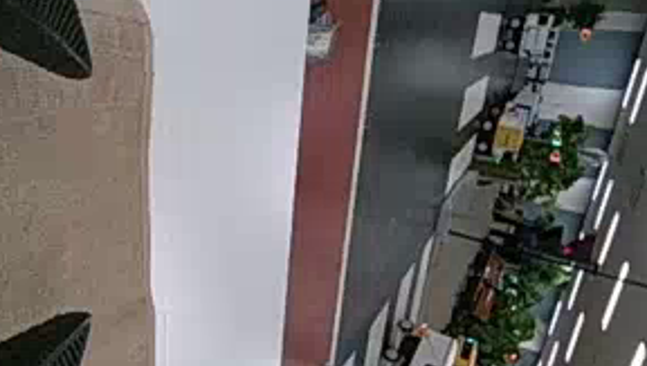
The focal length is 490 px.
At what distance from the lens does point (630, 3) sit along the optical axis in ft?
39.197

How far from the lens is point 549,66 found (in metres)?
12.181

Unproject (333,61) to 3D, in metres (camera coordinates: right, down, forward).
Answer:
(0.049, -0.670, 2.723)

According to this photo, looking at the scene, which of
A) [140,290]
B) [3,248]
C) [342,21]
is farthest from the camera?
[342,21]

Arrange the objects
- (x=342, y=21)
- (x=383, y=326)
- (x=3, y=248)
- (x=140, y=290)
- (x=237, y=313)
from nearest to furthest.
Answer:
(x=3, y=248) < (x=140, y=290) < (x=237, y=313) < (x=342, y=21) < (x=383, y=326)

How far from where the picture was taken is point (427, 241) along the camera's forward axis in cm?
623.2

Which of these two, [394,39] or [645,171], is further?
[645,171]

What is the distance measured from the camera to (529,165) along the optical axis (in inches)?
343.22

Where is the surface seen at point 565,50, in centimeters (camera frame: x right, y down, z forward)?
(573.8, -316.7, 1220.0)

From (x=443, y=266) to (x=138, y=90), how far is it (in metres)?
7.597

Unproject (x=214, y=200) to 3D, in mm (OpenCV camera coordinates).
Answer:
(-97, 16, 424)

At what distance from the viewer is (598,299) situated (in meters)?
8.677

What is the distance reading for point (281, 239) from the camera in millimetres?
563

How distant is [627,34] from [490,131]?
611.8 centimetres

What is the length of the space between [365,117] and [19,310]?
9.842 ft

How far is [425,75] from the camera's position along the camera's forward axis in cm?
433.8

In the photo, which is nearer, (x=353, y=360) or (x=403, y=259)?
(x=353, y=360)

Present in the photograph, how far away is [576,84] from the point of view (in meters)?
12.043

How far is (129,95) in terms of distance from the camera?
1.008ft

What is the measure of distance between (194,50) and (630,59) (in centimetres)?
1376.3

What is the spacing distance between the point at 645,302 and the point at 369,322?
4135mm

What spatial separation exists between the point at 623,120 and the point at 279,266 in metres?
13.033

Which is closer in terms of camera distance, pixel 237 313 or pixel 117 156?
pixel 117 156
